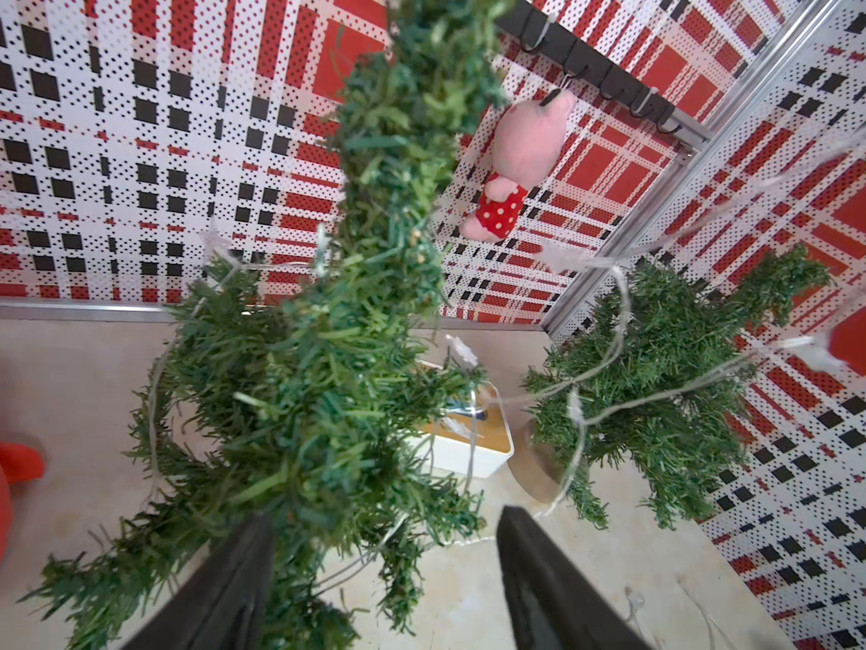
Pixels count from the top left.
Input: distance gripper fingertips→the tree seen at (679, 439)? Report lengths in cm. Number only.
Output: 44.0
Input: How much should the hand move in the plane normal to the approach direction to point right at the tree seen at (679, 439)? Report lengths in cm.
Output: right 31.8 and down 19.5
